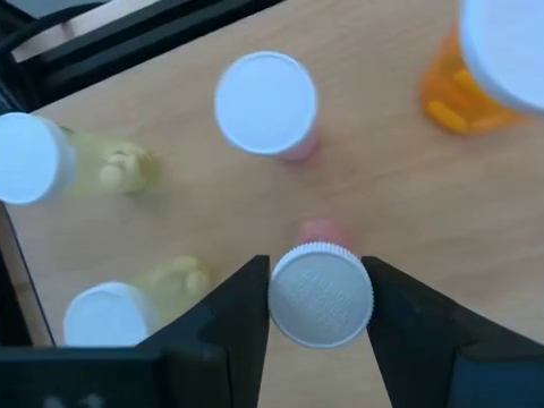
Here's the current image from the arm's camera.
Q: If you nudge a selection box from the small pink bottle at 320,294 to the orange bottle at 535,61 on this image using arrow keys, do you press left or right?
A: Right.
Q: Packing a shelf left to right in the order shown in the photo, does the orange bottle at 535,61 go in before or after the small pink bottle at 320,294?
A: After.
Q: A caption banner slides in from one edge of the photo. From which edge, top or bottom, must it come to cover the small pink bottle at 320,294 before the orange bottle at 535,61?
A: Bottom.
